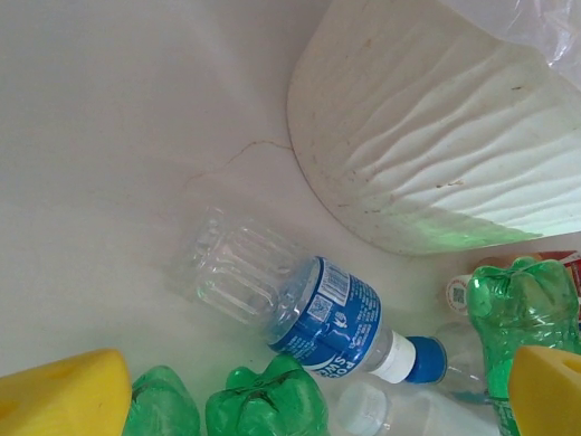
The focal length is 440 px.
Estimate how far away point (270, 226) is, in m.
0.31
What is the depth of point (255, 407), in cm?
21.9
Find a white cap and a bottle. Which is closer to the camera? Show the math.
White cap: pixel (363, 404), depth ≈ 26.6 cm
Bottle: pixel (267, 423), depth ≈ 22.1 cm
Comparison: 22.1 < 26.6
Closer: bottle
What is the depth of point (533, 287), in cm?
24.8
